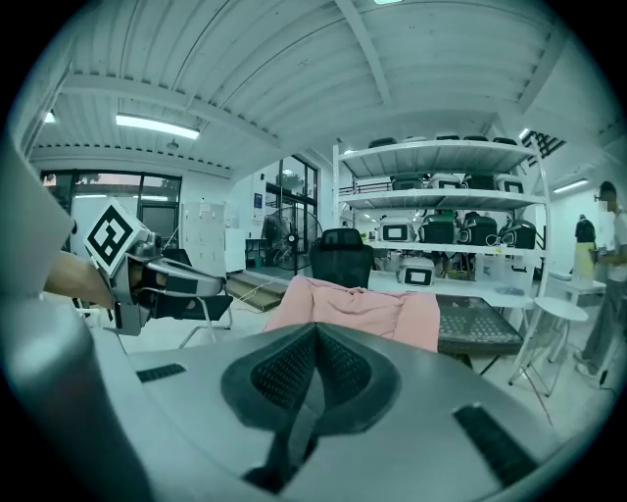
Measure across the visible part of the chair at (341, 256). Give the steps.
Actual size ≈ 52.1 cm
Edges: (309, 255), (373, 258)
Size in pixels = √((373 - 309)² + (258 - 255)²) = 64 px
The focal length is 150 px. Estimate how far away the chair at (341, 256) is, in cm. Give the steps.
Distance = focal length · actual size / size in pixels = 150 · 52.1 / 64 = 122.1 cm
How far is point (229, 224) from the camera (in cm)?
360.7
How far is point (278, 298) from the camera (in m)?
2.383
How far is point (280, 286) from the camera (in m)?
2.641
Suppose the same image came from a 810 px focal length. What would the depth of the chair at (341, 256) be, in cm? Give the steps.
Distance = focal length · actual size / size in pixels = 810 · 52.1 / 64 = 659.4 cm
